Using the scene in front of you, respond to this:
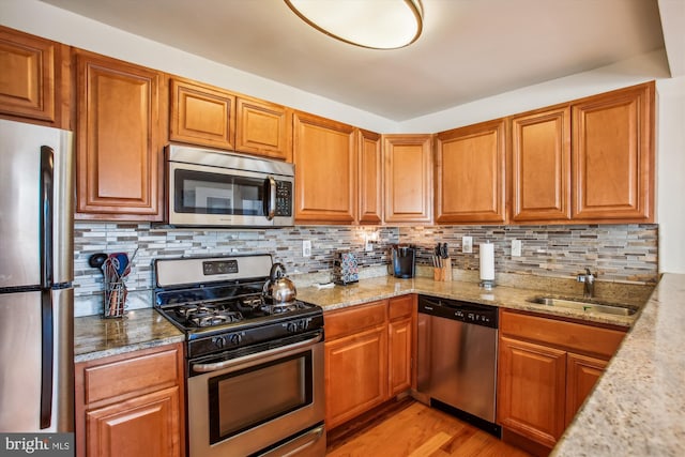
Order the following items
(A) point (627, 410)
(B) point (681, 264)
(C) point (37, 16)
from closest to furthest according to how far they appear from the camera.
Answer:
(A) point (627, 410), (C) point (37, 16), (B) point (681, 264)

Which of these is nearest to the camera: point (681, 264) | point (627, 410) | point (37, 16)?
point (627, 410)

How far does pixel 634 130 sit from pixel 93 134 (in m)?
2.85

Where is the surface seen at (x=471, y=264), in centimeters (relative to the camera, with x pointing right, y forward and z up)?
(111, 297, -31)

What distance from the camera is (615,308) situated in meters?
2.14

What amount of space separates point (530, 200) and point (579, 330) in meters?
0.88

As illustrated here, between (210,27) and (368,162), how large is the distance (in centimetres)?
144

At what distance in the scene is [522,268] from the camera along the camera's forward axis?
2682mm

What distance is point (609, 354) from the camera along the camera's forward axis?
1805 mm

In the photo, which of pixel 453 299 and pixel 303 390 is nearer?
pixel 303 390

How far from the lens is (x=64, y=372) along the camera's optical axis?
4.07 feet

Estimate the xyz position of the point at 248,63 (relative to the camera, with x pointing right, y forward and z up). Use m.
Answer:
(-0.62, 2.29, 1.09)

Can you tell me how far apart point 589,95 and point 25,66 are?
308 centimetres

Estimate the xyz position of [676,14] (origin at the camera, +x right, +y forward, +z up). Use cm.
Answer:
(139, 144, 89)

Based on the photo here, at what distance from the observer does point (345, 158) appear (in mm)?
2637

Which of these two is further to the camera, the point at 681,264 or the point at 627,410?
the point at 681,264

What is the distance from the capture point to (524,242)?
2.68 meters

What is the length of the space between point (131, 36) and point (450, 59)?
74.4 inches

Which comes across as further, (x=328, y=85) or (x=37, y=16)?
(x=328, y=85)

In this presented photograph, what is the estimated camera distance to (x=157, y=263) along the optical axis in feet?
6.62

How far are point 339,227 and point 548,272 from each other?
1.64 meters

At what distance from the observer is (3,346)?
1.13 metres

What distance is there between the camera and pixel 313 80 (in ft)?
8.35
